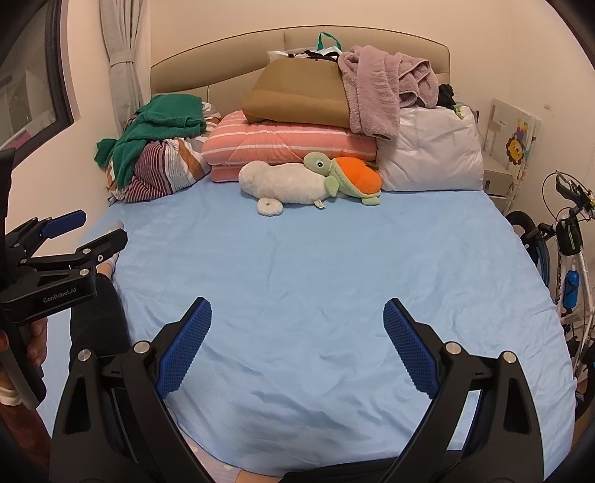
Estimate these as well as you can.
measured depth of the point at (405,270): 486 mm
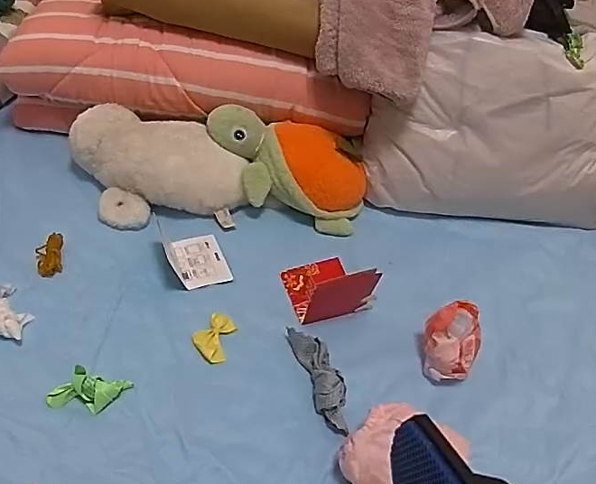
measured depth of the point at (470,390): 656 mm
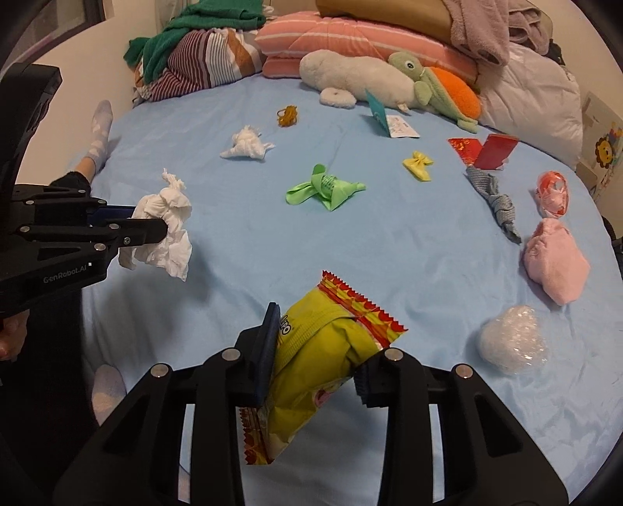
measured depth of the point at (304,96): 475 mm
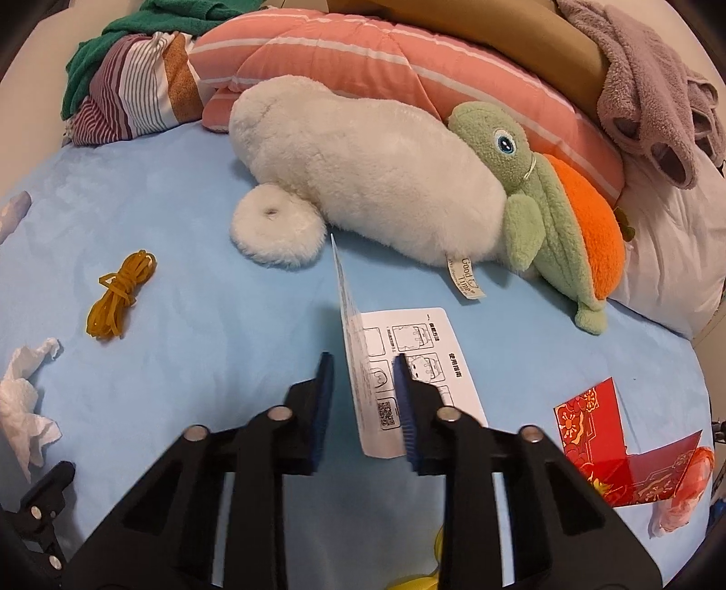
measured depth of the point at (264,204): 190 mm
